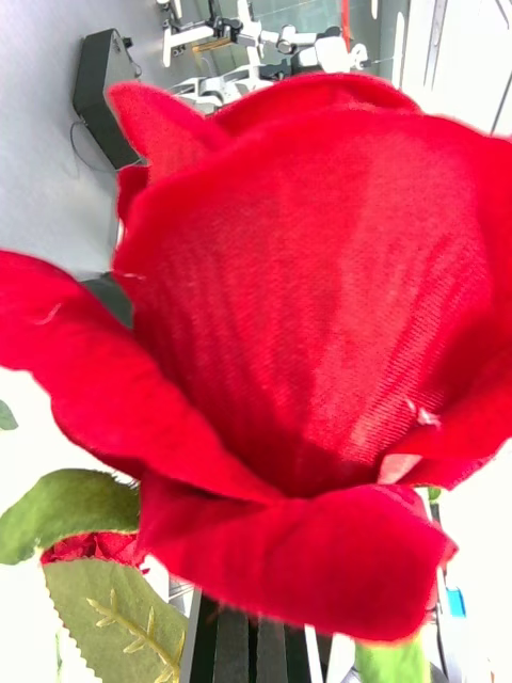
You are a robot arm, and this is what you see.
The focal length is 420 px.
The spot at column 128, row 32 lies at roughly 2.8 meters from the camera.
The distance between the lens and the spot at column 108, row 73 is 2.2 meters.
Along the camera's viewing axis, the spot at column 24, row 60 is 1.7 meters out.
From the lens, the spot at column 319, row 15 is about 3.9 meters away.
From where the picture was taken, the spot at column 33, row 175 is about 1.7 meters away.
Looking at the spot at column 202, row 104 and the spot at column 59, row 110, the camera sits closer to the spot at column 59, row 110.
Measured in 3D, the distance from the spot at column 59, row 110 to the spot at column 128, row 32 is 1.4 meters.
